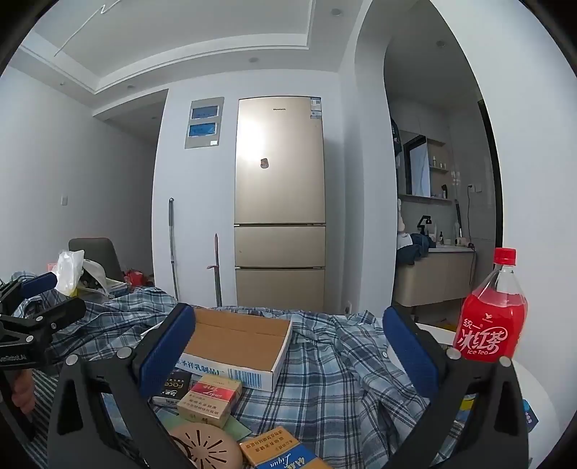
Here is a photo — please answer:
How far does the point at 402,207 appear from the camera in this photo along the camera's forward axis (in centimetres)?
172.6

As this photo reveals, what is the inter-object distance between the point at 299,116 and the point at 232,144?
738 mm

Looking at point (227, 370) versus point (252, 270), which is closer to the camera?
point (227, 370)

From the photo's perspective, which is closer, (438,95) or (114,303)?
(114,303)

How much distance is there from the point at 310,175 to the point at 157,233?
143.1 cm

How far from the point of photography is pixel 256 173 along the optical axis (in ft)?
4.019

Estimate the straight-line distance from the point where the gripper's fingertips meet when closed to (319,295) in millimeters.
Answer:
1192

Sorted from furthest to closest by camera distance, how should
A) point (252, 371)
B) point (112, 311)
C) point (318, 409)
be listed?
1. point (112, 311)
2. point (252, 371)
3. point (318, 409)

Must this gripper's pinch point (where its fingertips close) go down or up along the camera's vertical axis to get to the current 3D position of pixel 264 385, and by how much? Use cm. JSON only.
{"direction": "down", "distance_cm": 16.5}

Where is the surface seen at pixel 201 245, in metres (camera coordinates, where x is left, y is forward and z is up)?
(0.722, 1.757, -0.038)

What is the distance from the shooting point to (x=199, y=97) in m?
1.665

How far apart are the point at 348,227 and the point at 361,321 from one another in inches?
50.51

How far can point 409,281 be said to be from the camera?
4.394 feet

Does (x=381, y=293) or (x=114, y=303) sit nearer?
(x=114, y=303)

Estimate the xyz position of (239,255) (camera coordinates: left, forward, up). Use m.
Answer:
(0.277, 1.261, -0.083)

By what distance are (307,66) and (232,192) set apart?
140.2 centimetres

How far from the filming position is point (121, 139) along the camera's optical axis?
2.364 m

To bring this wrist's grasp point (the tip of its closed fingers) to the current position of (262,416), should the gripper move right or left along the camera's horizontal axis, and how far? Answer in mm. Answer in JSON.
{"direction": "left", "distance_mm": 32}

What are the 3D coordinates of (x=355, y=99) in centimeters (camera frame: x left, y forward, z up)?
(-48.6, 130.9, 101.5)

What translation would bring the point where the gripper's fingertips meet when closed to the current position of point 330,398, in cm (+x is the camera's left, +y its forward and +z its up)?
(-5.7, 11.1, -17.6)

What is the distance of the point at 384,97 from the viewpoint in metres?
1.248

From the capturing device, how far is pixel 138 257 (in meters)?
2.950

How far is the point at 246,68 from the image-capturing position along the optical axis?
161.7cm

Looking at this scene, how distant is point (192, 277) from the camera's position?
1.774 metres

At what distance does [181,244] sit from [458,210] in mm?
2618

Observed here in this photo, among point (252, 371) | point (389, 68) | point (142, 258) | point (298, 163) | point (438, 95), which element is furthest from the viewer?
point (142, 258)

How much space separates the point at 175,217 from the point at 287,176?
1.111 metres
